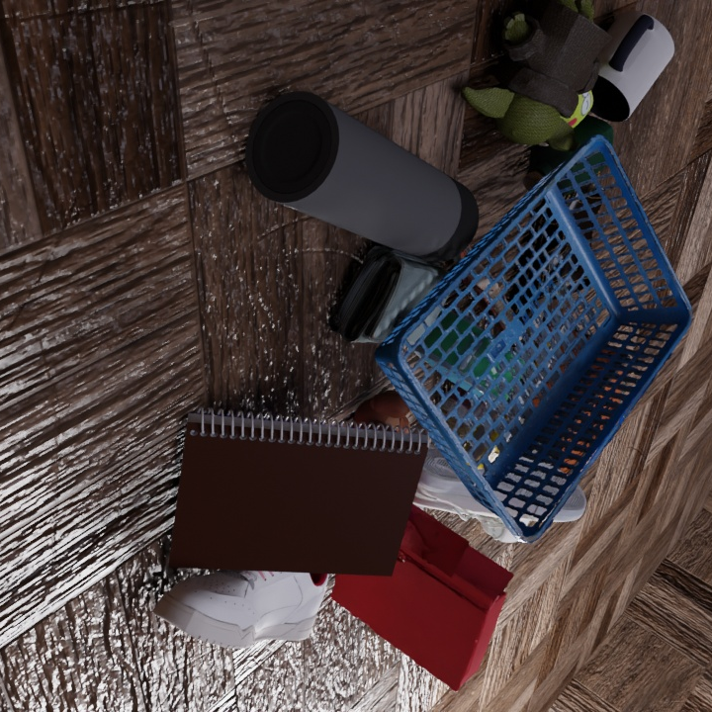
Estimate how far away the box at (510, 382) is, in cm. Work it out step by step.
Edges: (484, 317), (484, 470)
Real span across the line of sight ≈ 19.4 cm
Span in the image = 470 - 317 = 153 px
Focal length ≈ 910 px
Depth = focal length × real span / span in the image = 910 × 19.4 / 153 = 115.4 cm
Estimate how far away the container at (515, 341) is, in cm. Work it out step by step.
Edges: (656, 235), (440, 452)
Real span across the line of sight ≈ 31.6 cm
Span in the image = √((656 - 440)² + (452 - 235)²) = 306 px
Depth = focal length × real span / span in the image = 910 × 31.6 / 306 = 94.0 cm
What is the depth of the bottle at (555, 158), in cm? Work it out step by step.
Edges: (523, 179), (613, 129)
Real span across the line of sight ≈ 11.9 cm
Span in the image = √((613 - 523)² + (179 - 129)²) = 103 px
Depth = focal length × real span / span in the image = 910 × 11.9 / 103 = 105.1 cm
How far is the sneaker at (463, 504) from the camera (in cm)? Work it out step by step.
Edges: (421, 472), (581, 516)
Real span across the line of sight ≈ 22.0 cm
Span in the image = √((581 - 421)² + (516 - 472)²) = 166 px
Depth = focal length × real span / span in the image = 910 × 22.0 / 166 = 120.6 cm
